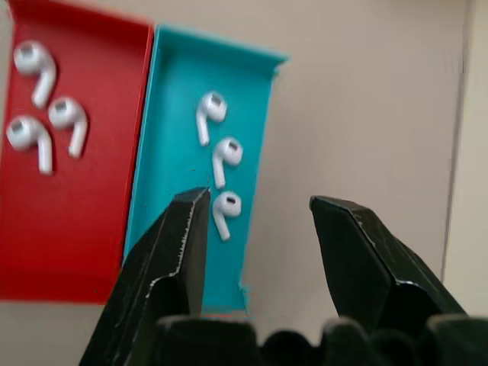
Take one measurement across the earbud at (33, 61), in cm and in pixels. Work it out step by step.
True span: about 3.3 cm
Edge pixels: (24, 42), (49, 95)
Span in the image = sqrt((49 - 24)^2 + (95 - 42)^2) = 59 px
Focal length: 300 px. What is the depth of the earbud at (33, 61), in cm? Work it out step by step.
Depth = focal length * true span / span in the image = 300 * 3.3 / 59 = 16.8 cm
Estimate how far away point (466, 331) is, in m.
0.053
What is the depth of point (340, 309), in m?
0.081
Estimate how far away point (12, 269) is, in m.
0.167
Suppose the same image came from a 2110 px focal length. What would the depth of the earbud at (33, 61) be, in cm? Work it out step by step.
Depth = focal length * true span / span in the image = 2110 * 3.3 / 59 = 118.0 cm
